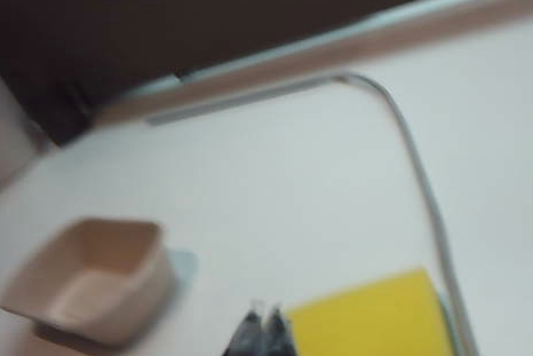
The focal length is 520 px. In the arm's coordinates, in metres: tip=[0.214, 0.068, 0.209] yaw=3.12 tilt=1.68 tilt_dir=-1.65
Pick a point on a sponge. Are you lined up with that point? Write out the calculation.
Sponge: at (379, 340)
Where the gripper would land if lowered straight down: below the image
Offset right in the image ≈ -0.031 m
Offset up in the image ≈ 0.140 m
Image right, in the arm's axes = (cos(yaw), sin(yaw)) = (cos(3.12), sin(3.12)) = (-1.000, 0.022)
Image up, in the arm's axes = (-sin(yaw), cos(yaw)) = (-0.022, -1.000)
Move = offset right * image right + offset up * image up = -0.031 * (-1.000, 0.022) + 0.140 * (-0.022, -1.000) = (0.028, -0.141) m
Target = tip + move = (0.214, 0.068) + (0.028, -0.141) = (0.242, -0.073) m
Distance to move = sqrt(0.028^2 + (-0.141)^2) = 0.144 m
Lined up (within 0.02 m)? 0.144 >= 0.02, so no
